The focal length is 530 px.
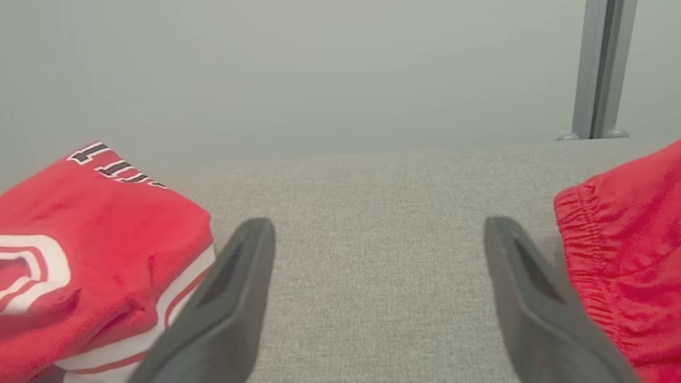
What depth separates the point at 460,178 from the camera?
0.414 m

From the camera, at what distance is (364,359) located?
0.856ft

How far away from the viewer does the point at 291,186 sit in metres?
0.431

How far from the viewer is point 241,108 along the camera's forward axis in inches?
30.98

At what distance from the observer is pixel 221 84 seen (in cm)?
76.9

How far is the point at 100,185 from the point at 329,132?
487 millimetres

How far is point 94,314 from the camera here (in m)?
0.226

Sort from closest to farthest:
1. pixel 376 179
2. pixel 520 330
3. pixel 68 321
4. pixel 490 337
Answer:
pixel 520 330 → pixel 68 321 → pixel 490 337 → pixel 376 179

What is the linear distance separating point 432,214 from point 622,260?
0.138 m

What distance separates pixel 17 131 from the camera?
81.9cm

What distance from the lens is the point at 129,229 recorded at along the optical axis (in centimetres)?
30.5

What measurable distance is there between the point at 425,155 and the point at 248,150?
41.2 centimetres

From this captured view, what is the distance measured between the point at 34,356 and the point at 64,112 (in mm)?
664

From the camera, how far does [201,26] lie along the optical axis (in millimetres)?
728

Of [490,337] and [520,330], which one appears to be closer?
[520,330]

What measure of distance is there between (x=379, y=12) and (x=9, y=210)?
51.7 centimetres

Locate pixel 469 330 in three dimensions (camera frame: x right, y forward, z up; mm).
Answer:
(65, 267, -71)

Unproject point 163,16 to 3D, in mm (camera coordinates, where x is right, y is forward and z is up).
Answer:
(-236, 723, 234)

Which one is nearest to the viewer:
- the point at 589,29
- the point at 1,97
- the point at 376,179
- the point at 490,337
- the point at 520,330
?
the point at 520,330

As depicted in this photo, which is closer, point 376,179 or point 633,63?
point 376,179

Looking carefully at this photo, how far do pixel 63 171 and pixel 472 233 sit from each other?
259 millimetres

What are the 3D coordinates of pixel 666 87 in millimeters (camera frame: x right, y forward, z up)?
(484, 740, 152)

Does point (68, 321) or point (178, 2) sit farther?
point (178, 2)
